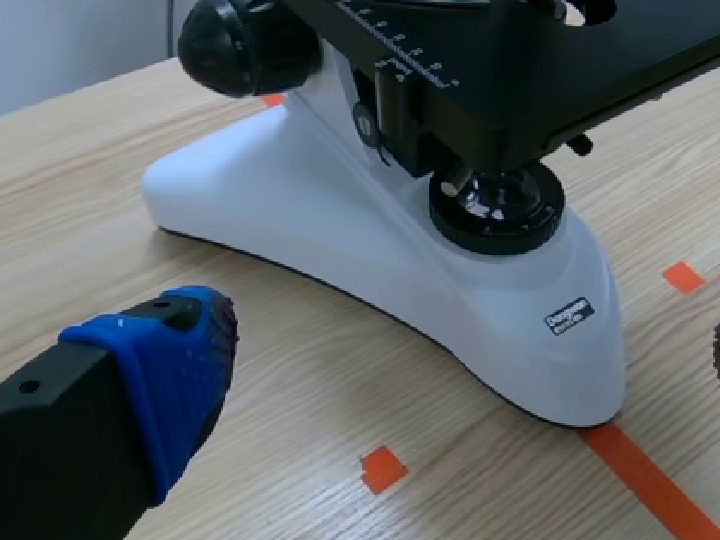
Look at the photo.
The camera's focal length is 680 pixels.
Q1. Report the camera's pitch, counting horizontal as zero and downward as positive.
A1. about 48°

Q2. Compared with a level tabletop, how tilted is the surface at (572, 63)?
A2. about 2°

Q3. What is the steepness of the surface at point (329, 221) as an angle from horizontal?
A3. about 36°

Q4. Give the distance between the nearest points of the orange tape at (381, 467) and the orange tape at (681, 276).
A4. about 0.197 metres

